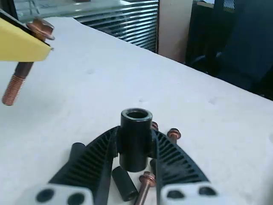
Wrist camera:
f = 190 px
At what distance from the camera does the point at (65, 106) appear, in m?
0.306
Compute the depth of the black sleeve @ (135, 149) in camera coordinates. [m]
0.122
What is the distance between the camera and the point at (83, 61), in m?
0.425
